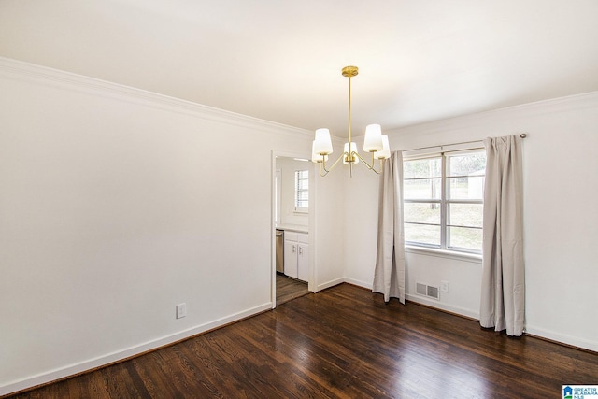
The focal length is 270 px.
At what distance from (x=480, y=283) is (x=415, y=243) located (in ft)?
3.05

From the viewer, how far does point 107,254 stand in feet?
7.91

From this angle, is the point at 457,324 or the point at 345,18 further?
the point at 457,324

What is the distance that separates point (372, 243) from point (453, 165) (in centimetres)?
162

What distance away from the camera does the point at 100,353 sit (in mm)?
2367

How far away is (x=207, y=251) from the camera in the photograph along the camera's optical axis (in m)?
3.05

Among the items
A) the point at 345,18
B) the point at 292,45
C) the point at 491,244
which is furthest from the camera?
the point at 491,244

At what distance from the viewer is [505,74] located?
2211mm

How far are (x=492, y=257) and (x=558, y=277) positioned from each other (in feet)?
1.87

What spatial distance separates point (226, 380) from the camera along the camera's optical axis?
7.27 feet

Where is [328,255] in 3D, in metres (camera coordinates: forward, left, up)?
(4.46, -0.48, -0.92)

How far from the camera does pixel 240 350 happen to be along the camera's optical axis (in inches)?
104

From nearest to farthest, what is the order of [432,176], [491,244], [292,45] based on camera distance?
[292,45] < [491,244] < [432,176]

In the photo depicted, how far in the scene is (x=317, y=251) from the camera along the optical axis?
428cm

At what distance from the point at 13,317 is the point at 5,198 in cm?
89

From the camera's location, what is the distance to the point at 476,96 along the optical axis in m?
2.71

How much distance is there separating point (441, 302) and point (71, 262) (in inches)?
162

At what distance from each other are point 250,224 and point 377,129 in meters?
2.05

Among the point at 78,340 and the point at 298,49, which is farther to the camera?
the point at 78,340

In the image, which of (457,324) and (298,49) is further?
(457,324)

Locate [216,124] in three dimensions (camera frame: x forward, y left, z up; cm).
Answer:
(311, 95, 86)

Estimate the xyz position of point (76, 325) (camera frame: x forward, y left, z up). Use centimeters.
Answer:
(226, 186, -105)

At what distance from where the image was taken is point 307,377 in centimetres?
225
